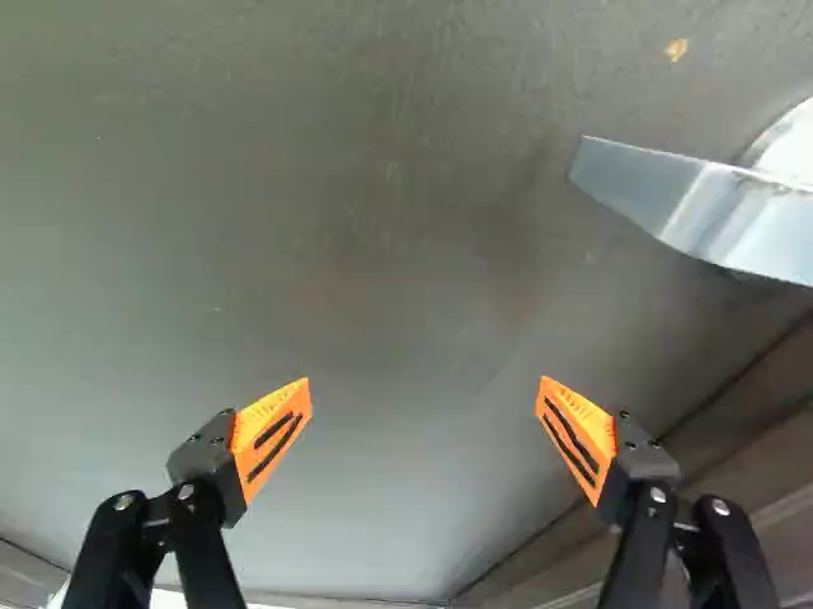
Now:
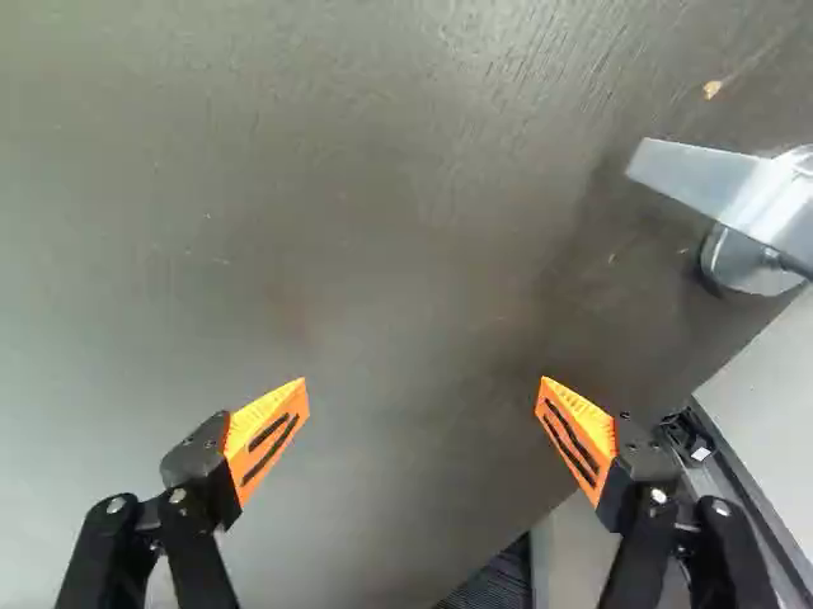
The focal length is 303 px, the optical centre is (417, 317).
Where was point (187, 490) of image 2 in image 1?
on the gripper
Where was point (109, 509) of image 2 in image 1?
on the gripper
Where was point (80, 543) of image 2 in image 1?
on the gripper
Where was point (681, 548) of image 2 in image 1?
on the gripper
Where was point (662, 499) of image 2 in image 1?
on the gripper
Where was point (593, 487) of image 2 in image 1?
on the gripper
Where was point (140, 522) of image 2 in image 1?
on the gripper
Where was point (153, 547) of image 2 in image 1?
on the gripper
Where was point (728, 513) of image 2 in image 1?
on the gripper
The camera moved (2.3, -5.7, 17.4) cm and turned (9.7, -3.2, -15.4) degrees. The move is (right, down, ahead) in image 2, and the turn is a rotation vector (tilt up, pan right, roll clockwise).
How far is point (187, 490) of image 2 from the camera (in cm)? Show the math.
Same point in image 1: it moves with the camera, so can't triangulate
Depth by eye ≈ 10.1 cm
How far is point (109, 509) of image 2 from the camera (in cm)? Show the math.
Same point in image 1: it moves with the camera, so can't triangulate
Depth by eye ≈ 9.6 cm
